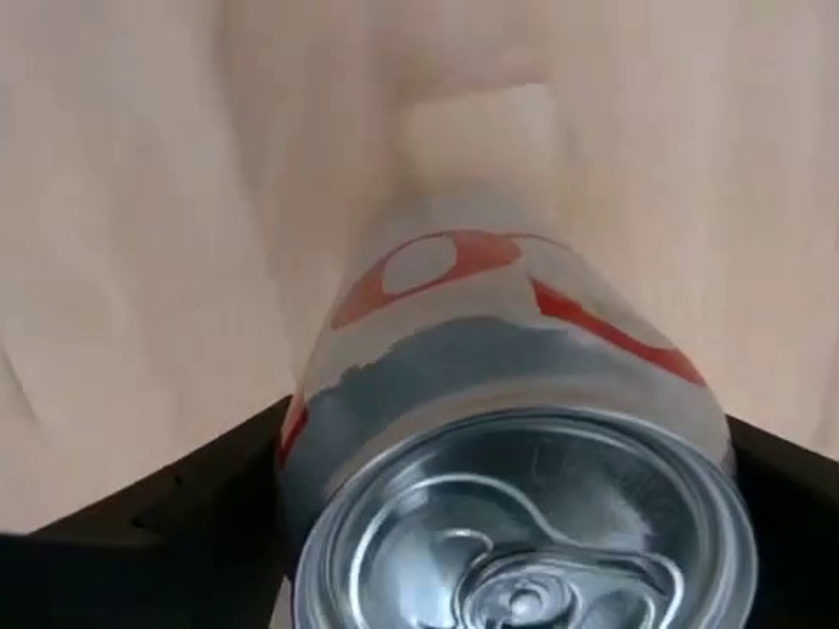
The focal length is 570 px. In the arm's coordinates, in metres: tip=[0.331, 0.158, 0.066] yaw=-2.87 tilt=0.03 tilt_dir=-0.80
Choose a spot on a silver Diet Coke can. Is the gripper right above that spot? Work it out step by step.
Silver Diet Coke can: at (509, 495)
Spot straight below the gripper: (494, 412)
Error right in the image ≈ -0.002 m
Error up in the image ≈ 0.011 m (measured parallel to the ground, though from here the point appears below the landing spot)
Image right, in the arm's axes = (cos(yaw), sin(yaw)) = (cos(-2.87), sin(-2.87)) = (-0.963, -0.268)
Image up, in the arm's axes = (-sin(yaw), cos(yaw)) = (0.268, -0.963)
Move = error right × image right + error up × image up = -0.002 × (-0.963, -0.268) + 0.011 × (0.268, -0.963) = (0.005, -0.010) m
Goal = tip + move = (0.331, 0.158) + (0.005, -0.010) = (0.336, 0.148) m
Length of the move = √(0.005² + (-0.010)²) = 0.011 m
Lined up (within 0.02 m)? 0.011 < 0.02, so yes
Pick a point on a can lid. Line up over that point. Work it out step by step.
Can lid: at (549, 518)
Spot straight below the gripper: (494, 412)
Error right in the image ≈ 0.003 m
Error up in the image ≈ 0.007 m (measured parallel to the ground, though from here the point appears below the landing spot)
Image right, in the arm's axes = (cos(yaw), sin(yaw)) = (cos(-2.87), sin(-2.87)) = (-0.963, -0.268)
Image up, in the arm's axes = (-sin(yaw), cos(yaw)) = (0.268, -0.963)
Move = error right × image right + error up × image up = 0.003 × (-0.963, -0.268) + 0.007 × (0.268, -0.963) = (-0.001, -0.008) m
Goal = tip + move = (0.331, 0.158) + (-0.001, -0.008) = (0.330, 0.150) m
Length of the move = √((-0.001)² + (-0.008)²) = 0.008 m
Lined up before the move (within 0.02 m)? 0.008 < 0.02, so yes
